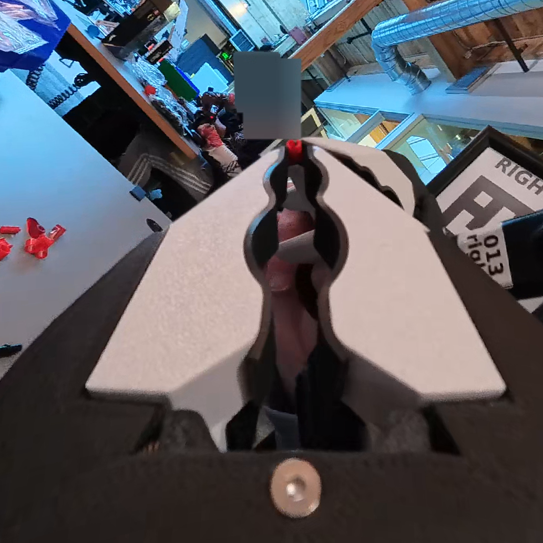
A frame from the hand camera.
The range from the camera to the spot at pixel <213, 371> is 71 millimetres.
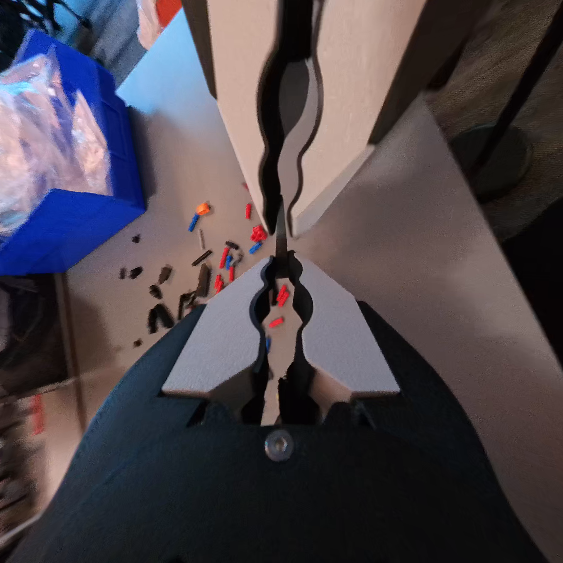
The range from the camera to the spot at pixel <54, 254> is 361 millimetres.
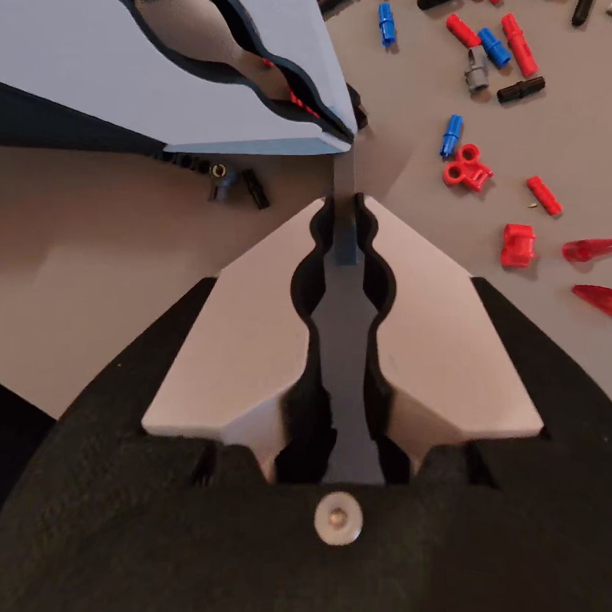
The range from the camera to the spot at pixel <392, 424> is 76 millimetres.
